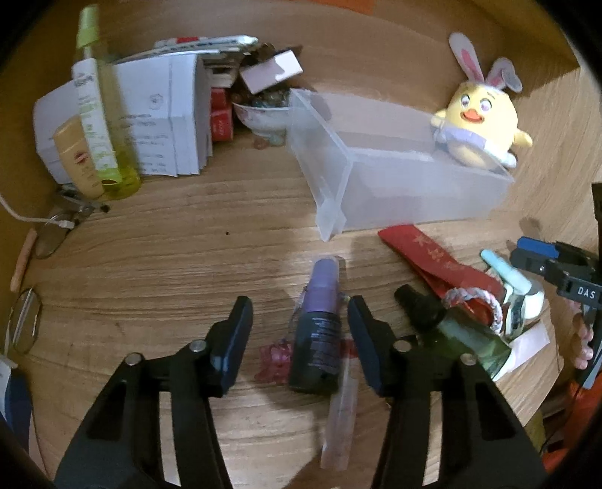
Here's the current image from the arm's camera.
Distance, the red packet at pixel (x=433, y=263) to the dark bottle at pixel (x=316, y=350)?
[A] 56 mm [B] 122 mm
B
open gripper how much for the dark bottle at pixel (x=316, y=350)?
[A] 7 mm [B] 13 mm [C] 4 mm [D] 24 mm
D
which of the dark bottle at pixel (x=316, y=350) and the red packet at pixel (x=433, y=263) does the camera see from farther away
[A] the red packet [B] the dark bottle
A
